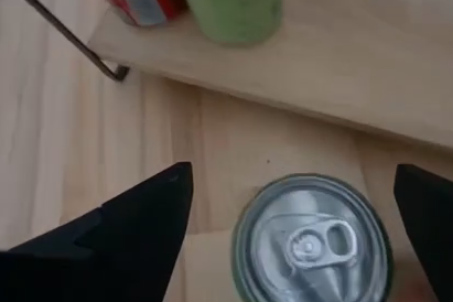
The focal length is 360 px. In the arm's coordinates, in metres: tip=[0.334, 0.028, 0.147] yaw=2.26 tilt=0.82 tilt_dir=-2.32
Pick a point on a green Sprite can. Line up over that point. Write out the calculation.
Green Sprite can: at (313, 246)
Where the gripper would land: (304, 203)
Offset right in the image ~ 0.002 m
Offset up in the image ~ -0.016 m
Image right, in the arm's axes = (cos(yaw), sin(yaw)) = (cos(2.26), sin(2.26)) = (-0.636, 0.772)
Image up, in the arm's axes = (-sin(yaw), cos(yaw)) = (-0.772, -0.636)
Move = offset right * image right + offset up * image up = 0.002 * (-0.636, 0.772) + (-0.016) * (-0.772, -0.636) = (0.011, 0.012) m
Target = tip + move = (0.334, 0.028) + (0.011, 0.012) = (0.345, 0.040) m
Length of the move = sqrt(0.011**2 + 0.012**2) = 0.016 m
Lined up already (within 0.02 m)? 0.016 < 0.02, so yes
